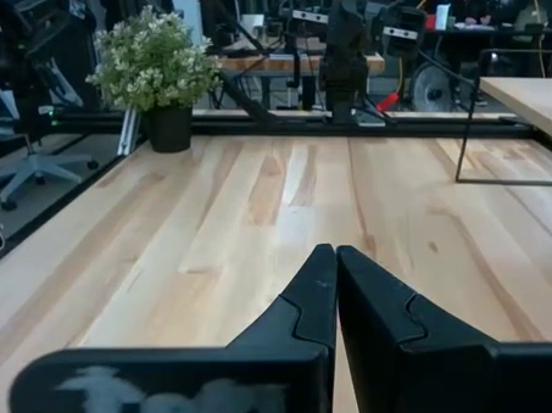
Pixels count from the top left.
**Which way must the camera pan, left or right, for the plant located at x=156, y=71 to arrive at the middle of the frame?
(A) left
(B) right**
A

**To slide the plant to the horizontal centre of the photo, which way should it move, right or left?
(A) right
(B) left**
A

